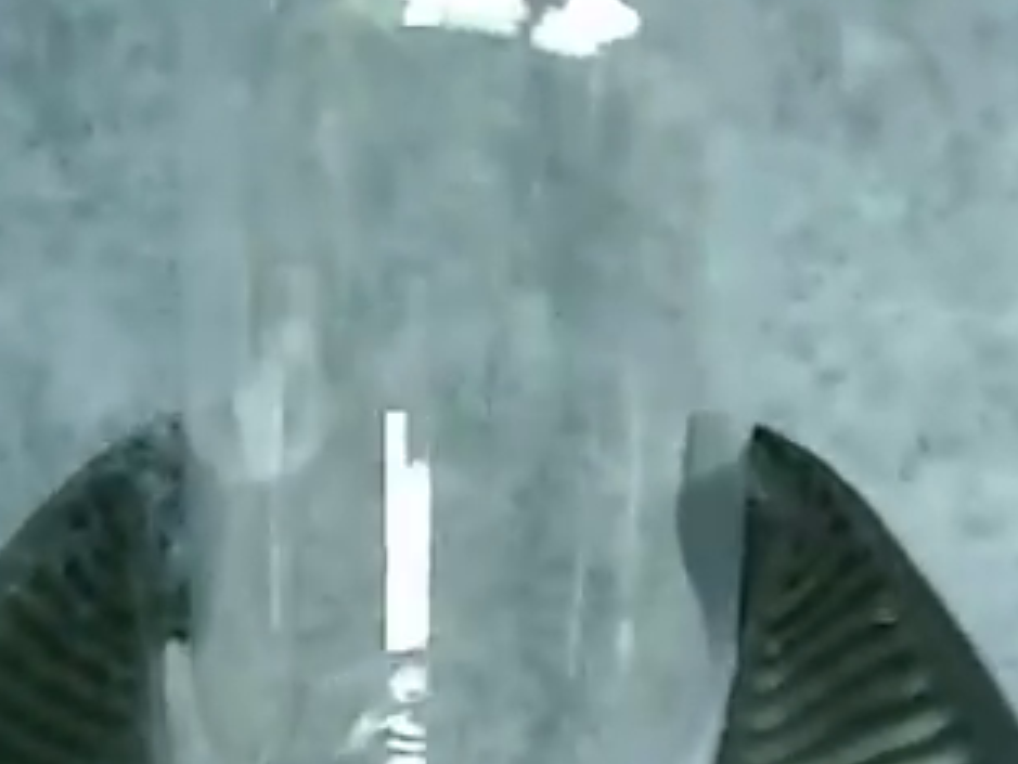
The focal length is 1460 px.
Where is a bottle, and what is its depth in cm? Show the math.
Pixel: (466, 43)
Edges: (193, 263), (717, 263)
Span in the image = 717 - 193 = 524 px
Real span ≈ 4.3 cm
Depth = focal length * real span / span in the image = 1460 * 4.3 / 524 = 12.0 cm
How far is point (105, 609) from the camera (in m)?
0.100
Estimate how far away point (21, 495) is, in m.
0.130
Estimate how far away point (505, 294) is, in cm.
11.6
